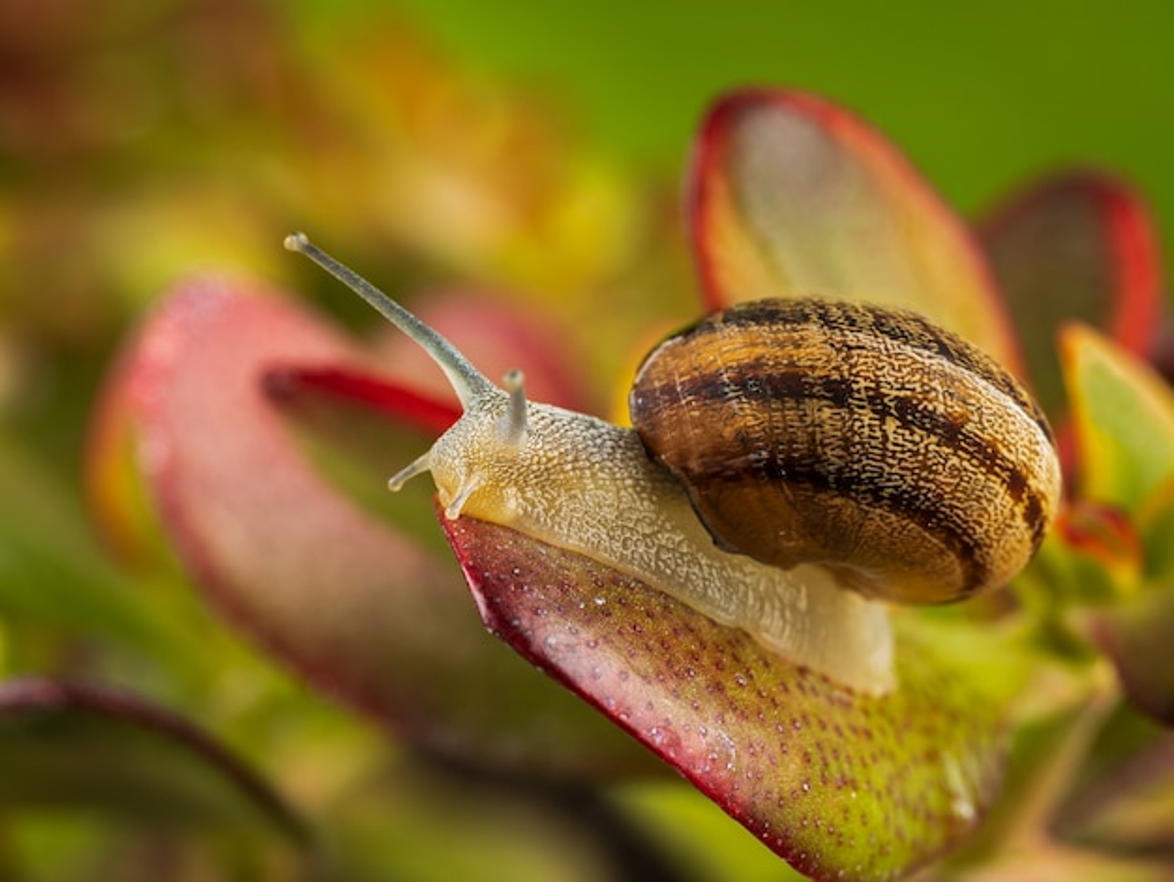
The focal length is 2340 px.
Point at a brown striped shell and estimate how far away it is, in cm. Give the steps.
Position in the image: (852, 447)
Edge pixels: (638, 376), (1054, 511)
Size in the image = √((1054 − 638)² + (511 − 376)²) = 437 px
Physical size ≈ 1.7 cm
Distance = focal length × physical size / size in the image = 2340 × 1.7 / 437 = 9.1 cm
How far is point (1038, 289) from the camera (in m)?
0.120
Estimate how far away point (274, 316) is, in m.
0.111
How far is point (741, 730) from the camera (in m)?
0.084
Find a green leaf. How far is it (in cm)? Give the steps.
Position in the image: (831, 216)
Edge pixels: (696, 149), (1011, 333)
Size in the image = √((1011 − 696)² + (333 − 149)²) = 365 px
Physical size ≈ 1.6 cm
Distance = focal length × physical size / size in the image = 2340 × 1.6 / 365 = 10.3 cm
